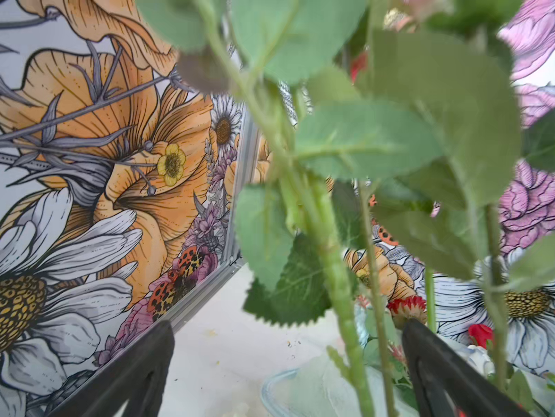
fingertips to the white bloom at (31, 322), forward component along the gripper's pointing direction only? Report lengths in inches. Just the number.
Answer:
4.2
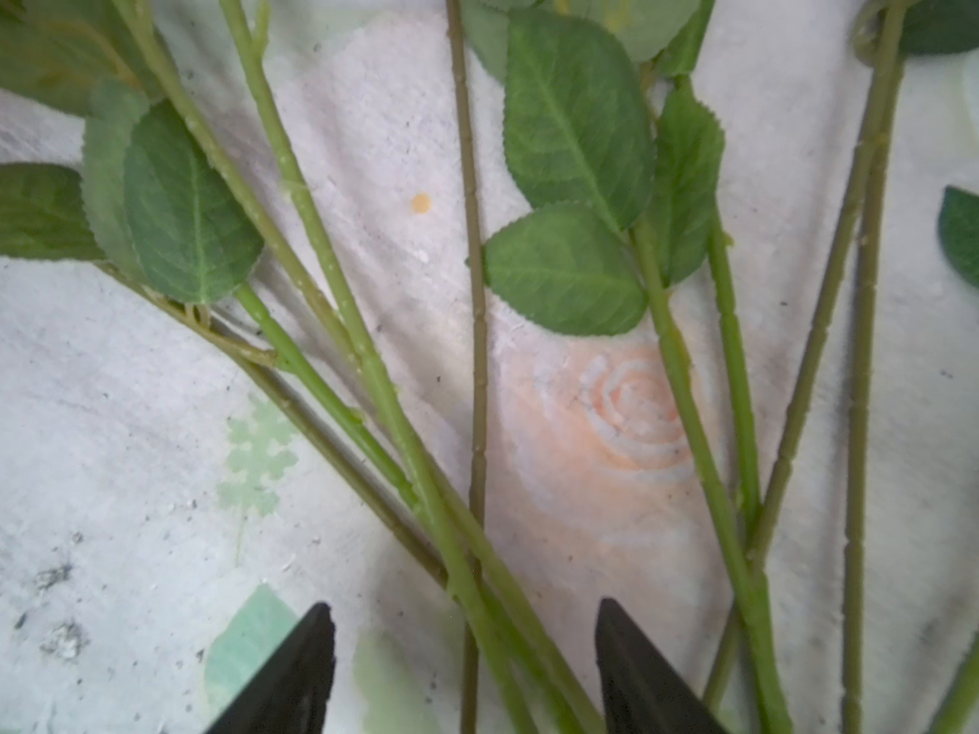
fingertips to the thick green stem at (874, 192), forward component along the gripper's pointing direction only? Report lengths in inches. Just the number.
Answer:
3.0
